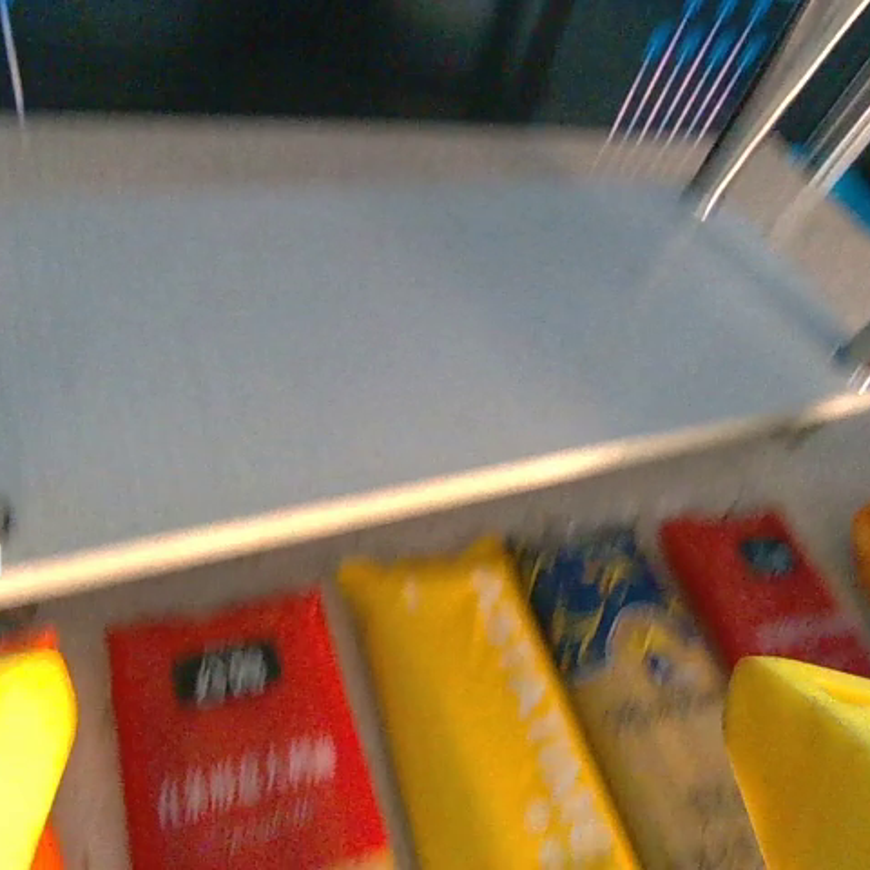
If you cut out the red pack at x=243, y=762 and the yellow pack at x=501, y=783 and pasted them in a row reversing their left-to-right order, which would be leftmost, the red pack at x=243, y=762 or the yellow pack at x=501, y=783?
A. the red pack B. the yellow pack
B
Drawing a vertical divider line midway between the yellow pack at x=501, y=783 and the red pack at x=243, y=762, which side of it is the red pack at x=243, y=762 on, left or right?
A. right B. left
B
